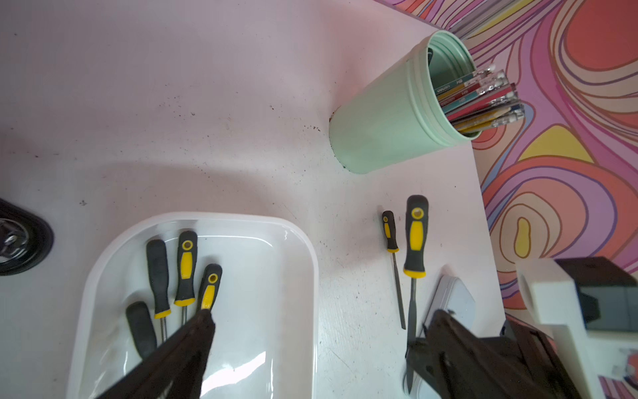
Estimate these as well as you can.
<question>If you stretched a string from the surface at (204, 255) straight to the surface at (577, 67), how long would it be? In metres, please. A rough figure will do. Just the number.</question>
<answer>0.73</answer>
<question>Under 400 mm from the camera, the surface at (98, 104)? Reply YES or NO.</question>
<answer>YES</answer>
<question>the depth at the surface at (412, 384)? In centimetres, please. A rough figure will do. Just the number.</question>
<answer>34</answer>
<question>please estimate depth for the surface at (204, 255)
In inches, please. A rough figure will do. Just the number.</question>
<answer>9</answer>
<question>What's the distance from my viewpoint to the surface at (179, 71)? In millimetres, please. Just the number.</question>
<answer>234</answer>
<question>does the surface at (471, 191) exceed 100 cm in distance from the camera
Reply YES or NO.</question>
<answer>NO</answer>
